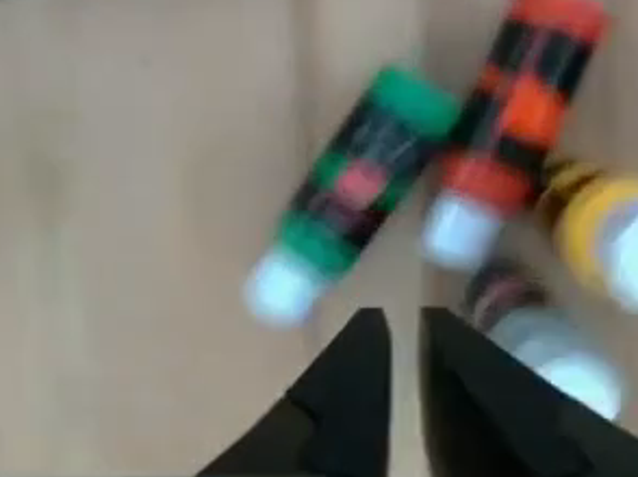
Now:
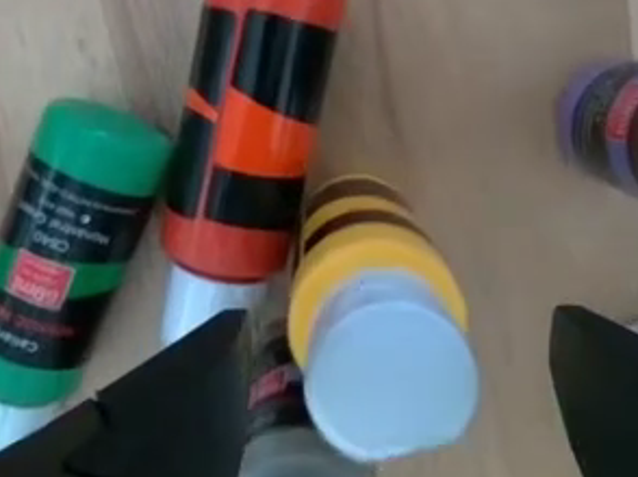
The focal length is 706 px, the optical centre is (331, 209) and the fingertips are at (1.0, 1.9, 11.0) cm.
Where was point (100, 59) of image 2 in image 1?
[408, 42]
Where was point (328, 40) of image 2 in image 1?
[586, 56]
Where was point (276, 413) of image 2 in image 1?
[520, 297]
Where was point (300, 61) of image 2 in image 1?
[570, 66]
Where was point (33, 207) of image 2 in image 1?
[361, 131]
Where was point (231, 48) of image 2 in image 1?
[522, 48]
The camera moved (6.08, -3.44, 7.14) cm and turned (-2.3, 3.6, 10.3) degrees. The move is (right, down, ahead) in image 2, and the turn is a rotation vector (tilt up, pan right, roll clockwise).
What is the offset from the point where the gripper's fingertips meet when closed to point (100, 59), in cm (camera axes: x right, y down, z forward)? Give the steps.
Same point in image 1: (408, 42)
Lens distortion: small
With the camera's turn undone = (408, 42) rotated by (2.3, -3.6, -10.3) degrees = (330, 5)
Parallax in x = 330 − 100 = 230 px
Pixels from centre = 330 − 331 = -1 px
Depth = (focal length × move right − pixels from centre × move ahead) ÷ parallax = (706 × 6.08 − (-1) × 7.14) ÷ 230 = (4292.48 − (-7.14)) ÷ 230 = 4299.62 ÷ 230 = 18.7 cm
Right of the camera = (x − centre x) × depth ÷ focal length = (100 − 331) × 18.7 ÷ 706 = -6.1 cm
Down from the camera = (y − centre y) × depth ÷ focal length = (59 − 209) × 18.7 ÷ 706 = -4.0 cm
Offset = (right, down, depth) − fingertips = (-6.1, -4.0, 18.7) − (1.0, 1.9, 11.0) = (-7.1, -5.9, 7.7) cm
Is that point where the fingertips would close? no
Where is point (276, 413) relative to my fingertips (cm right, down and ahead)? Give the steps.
Same point in image 1: (520, 297)
Lens distortion: small
With the camera's turn undone = (520, 297) rotated by (2.3, -3.6, -10.3) degrees = (483, 237)
Parallax in x = 483 − 276 = 207 px
Pixels from centre = 483 − 331 = 152 px
Depth = (focal length × move right − pixels from centre × move ahead) ÷ parallax = (706 × 6.08 − 152 × 7.14) ÷ 207 = (4292.48 − 1085.28) ÷ 207 = 3207.2 ÷ 207 = 15.5 cm
Right of the camera = (x − centre x) × depth ÷ focal length = (276 − 331) × 15.5 ÷ 706 = -1.2 cm
Down from the camera = (y − centre y) × depth ÷ focal length = (413 − 209) × 15.5 ÷ 706 = 4.5 cm
Offset = (right, down, depth) − fingertips = (-1.2, 4.5, 15.5) − (1.0, 1.9, 11.0) = (-2.2, 2.6, 4.5) cm
Is that point where the fingertips would close? no
